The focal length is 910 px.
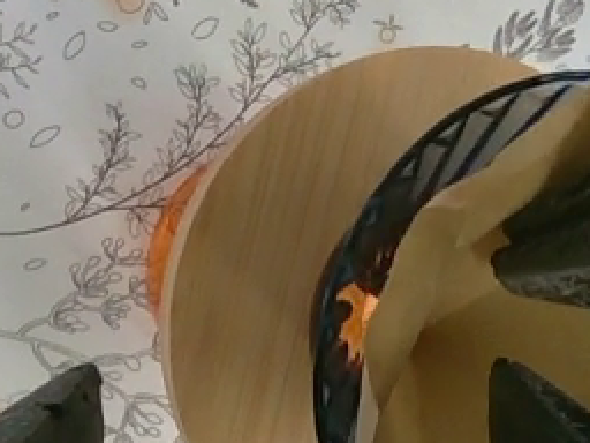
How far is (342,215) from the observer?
18.6 centimetres

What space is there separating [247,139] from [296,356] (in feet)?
0.147

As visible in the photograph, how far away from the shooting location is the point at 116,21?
1.019 ft

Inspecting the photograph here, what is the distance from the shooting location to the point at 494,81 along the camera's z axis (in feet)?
0.647

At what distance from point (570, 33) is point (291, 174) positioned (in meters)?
0.222

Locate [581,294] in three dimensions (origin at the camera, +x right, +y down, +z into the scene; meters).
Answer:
(0.046, 0.012, 0.146)

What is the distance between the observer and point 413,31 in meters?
0.344

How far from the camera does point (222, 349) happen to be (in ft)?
0.587

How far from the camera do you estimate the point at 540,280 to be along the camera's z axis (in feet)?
0.474

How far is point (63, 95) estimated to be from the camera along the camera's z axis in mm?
306

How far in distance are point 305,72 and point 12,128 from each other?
10.4 cm

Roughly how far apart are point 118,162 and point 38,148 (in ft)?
0.088

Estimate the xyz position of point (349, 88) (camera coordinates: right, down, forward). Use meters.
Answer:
(0.011, -0.027, 0.186)

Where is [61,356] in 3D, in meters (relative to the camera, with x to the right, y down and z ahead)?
(-0.080, 0.046, 0.308)

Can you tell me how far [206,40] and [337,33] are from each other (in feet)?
0.161

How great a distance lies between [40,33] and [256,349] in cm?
16.9

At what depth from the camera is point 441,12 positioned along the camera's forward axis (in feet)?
1.138

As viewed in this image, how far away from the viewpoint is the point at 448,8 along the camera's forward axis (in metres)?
0.348
